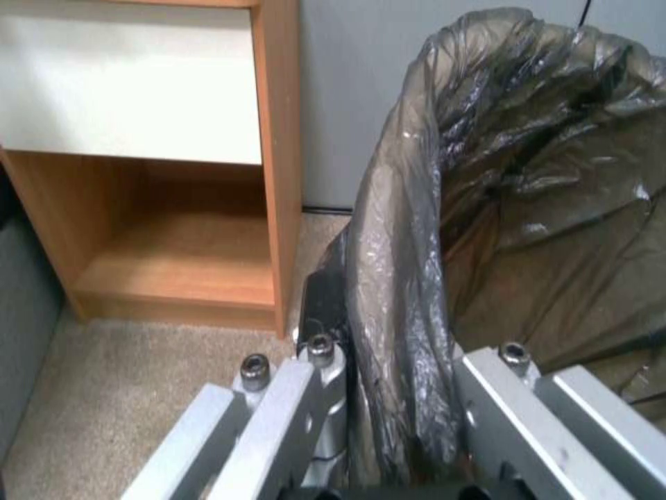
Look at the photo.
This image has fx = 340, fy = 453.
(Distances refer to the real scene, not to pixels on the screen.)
Calculate the distance from the spot at column 251, row 55 to the spot at column 72, row 127. Tell me briefly. The distance is about 10.1 in.
Which of the spot at column 251, row 55 or the spot at column 229, row 187 is the shorter distance from the camera? Tell me briefly. The spot at column 251, row 55 is closest.
How far apart, point to point, are the spot at column 105, row 280 and the spot at column 61, row 164? Tell me briefly. It comes to 6.4 in.
